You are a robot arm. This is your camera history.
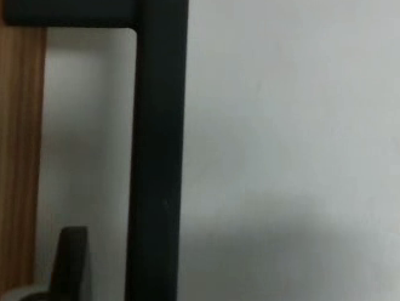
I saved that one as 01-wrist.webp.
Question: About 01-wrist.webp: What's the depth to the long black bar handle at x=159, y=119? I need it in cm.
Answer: 20.7

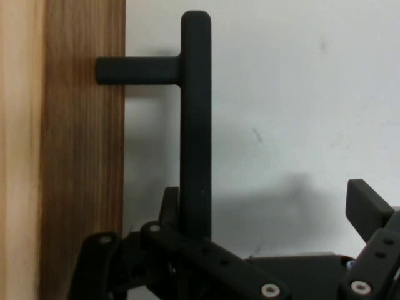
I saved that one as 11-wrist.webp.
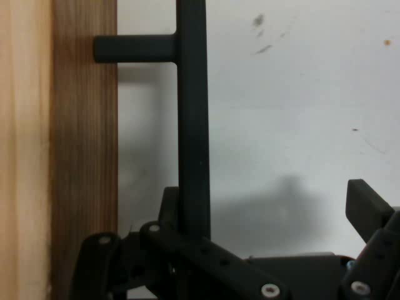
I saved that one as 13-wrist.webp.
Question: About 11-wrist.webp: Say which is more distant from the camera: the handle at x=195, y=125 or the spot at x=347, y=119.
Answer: spot at x=347, y=119

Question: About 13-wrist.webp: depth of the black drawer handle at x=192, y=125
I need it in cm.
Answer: 15.9

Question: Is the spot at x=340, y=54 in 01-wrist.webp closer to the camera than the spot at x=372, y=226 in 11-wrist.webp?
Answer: No.

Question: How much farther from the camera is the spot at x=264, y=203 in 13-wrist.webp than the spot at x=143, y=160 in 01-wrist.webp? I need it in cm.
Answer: 3.9

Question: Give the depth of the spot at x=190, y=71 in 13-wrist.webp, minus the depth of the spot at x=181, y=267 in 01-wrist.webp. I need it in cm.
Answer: -10.5

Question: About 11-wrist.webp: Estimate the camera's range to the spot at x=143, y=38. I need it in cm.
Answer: 24.7

